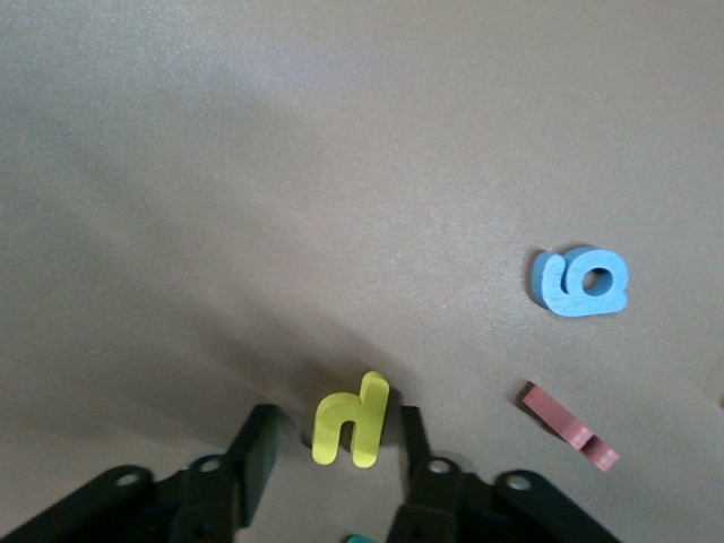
- How distant is pixel (578, 388) from pixel (1, 203) (m)? No need to be exact.
= 0.21
- How far off is pixel (578, 388) from whoever took this picture (m)? No need to be exact.
= 0.17
- What distance separates pixel (298, 376) from the camera (m)? No need to be exact.
= 0.15
- If I'm looking through this camera, how far away is pixel (221, 436) (m)? No need to be exact.
= 0.15
